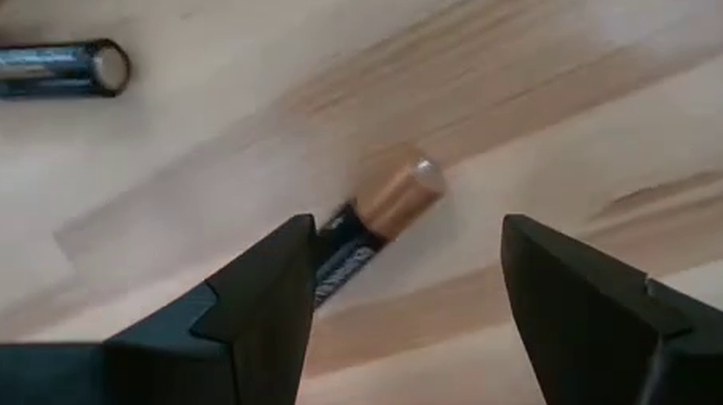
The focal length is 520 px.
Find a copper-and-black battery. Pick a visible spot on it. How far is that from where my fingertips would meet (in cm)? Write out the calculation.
Where the fingertips would meet: pixel (418, 234), depth ≈ 10.9 cm
Copper-and-black battery: pixel (75, 69), depth ≈ 11.4 cm
Ahead = object depth - fingertip depth = 11.4 - 10.9 = 0.5 cm
Right of the fingertips ≈ -7.5 cm
Down from the fingertips ≈ -3.5 cm
Straight-line distance = √(ahead² + right² + down²) = √(0.5² + (-7.5)² + (-3.5)²) = 8.3 cm
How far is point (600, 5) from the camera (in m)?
0.100
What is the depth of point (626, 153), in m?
0.109
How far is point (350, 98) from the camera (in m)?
0.116
